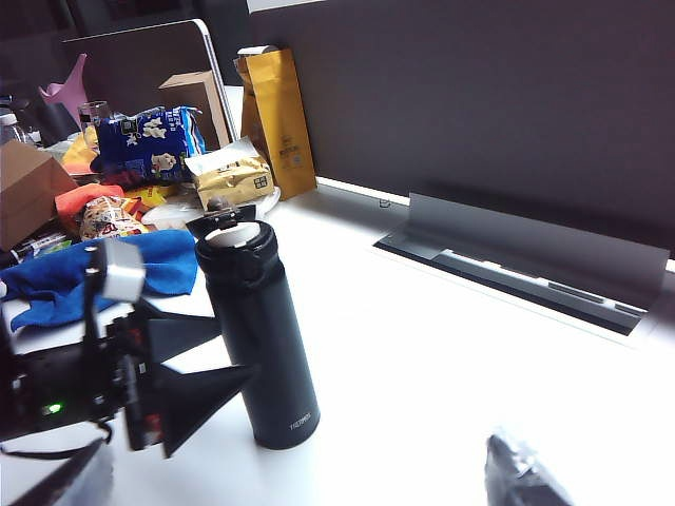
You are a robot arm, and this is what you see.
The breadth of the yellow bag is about 0.130 meters.
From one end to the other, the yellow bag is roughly 0.282 meters.
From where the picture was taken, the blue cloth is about 0.721 meters away.
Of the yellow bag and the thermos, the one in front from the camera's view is the thermos.
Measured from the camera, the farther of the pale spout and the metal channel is the metal channel.
